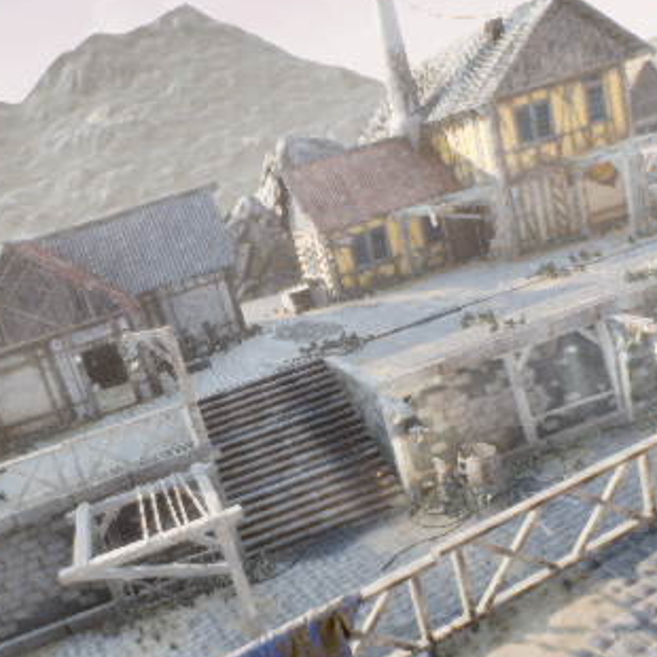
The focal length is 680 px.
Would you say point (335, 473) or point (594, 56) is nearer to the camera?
point (335, 473)

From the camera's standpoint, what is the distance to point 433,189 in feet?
97.8

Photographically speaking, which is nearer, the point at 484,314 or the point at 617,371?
the point at 617,371

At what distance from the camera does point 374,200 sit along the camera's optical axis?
29.5 metres

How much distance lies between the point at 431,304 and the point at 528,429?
693 centimetres

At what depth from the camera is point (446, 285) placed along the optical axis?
26.8m

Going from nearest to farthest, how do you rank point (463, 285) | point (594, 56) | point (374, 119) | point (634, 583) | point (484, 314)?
point (634, 583) < point (484, 314) < point (463, 285) < point (594, 56) < point (374, 119)

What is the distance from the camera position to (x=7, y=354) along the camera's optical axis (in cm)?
1984

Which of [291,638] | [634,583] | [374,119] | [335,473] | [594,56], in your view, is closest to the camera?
[291,638]

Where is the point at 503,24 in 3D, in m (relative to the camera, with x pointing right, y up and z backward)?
(6.56, 11.72, -28.92)

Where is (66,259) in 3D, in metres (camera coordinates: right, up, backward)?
(-10.33, 2.67, -25.80)

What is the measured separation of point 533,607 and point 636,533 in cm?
192

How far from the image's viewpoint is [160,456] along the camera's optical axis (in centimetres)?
1588

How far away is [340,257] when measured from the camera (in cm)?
2903

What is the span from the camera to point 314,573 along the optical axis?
50.9 feet

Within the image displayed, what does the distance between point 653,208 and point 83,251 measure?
2265 centimetres

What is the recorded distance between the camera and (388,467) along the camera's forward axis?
18445 millimetres

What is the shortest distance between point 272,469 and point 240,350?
7629mm

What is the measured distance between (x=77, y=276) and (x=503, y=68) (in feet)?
55.1

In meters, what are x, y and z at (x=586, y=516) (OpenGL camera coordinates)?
(5.57, -4.20, -15.48)

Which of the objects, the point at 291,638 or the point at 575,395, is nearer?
the point at 291,638

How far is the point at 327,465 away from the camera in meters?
18.6

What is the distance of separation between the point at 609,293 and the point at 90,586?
51.9 feet
